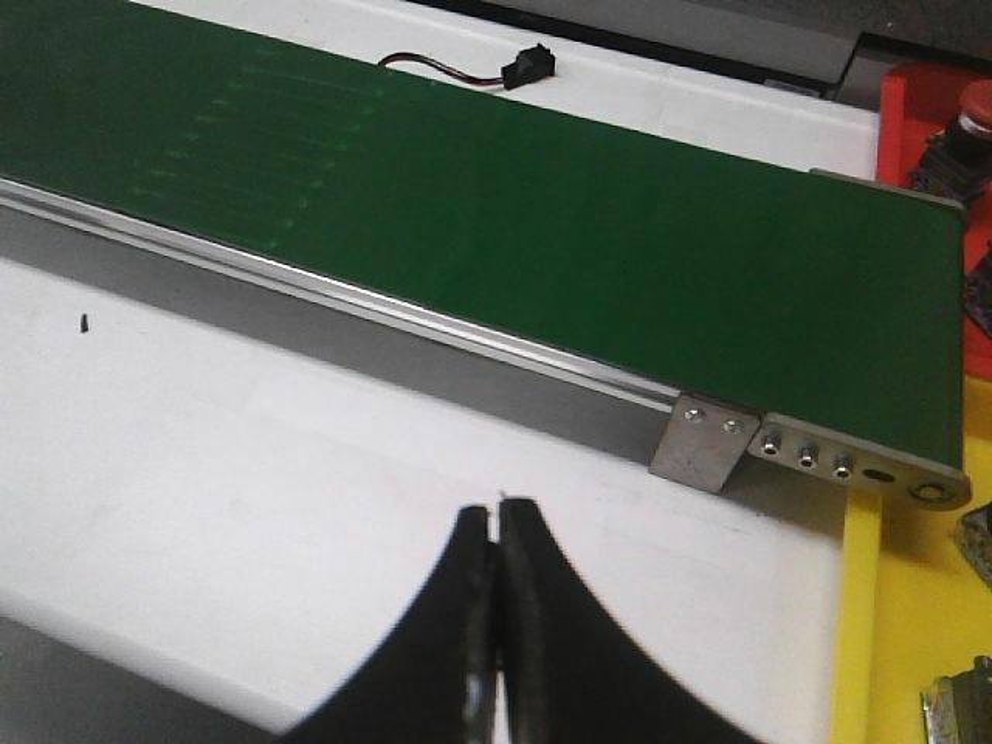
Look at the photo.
If you pull the yellow tray at (x=915, y=626) toward the centre of the photo, on which side of it are you, right or left? Answer: left
Would the NumPy slice img[:, :img.shape[1] // 2] include the part of the yellow tray at (x=915, y=626)? Answer: no
